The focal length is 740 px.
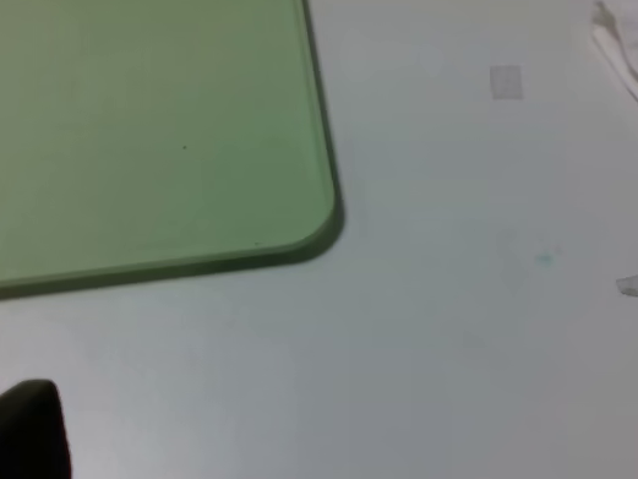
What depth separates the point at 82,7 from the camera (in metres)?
0.519

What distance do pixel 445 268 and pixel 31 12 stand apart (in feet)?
1.100

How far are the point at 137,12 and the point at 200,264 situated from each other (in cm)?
20.9

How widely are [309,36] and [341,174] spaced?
0.389 ft

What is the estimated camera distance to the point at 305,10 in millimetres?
516

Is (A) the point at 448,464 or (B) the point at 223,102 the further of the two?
(B) the point at 223,102

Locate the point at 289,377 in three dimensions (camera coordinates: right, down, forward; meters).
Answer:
(-0.015, 0.069, 0.373)

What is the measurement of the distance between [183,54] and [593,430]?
0.335m

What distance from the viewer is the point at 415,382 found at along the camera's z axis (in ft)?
1.214

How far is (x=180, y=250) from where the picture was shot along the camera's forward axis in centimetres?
41.1

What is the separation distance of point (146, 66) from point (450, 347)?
0.878 ft

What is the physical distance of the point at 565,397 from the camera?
0.364 m

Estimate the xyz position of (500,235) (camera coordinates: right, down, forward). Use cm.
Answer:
(10.1, -0.2, 41.4)

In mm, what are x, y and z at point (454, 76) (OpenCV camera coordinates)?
(88, -105, 479)

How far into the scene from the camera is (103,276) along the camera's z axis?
40.6 centimetres

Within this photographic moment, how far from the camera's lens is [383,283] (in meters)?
0.400

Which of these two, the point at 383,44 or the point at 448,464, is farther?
the point at 383,44

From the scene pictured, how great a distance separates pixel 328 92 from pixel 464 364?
0.198 metres

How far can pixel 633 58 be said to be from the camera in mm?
471

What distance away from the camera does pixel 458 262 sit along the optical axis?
15.97 inches
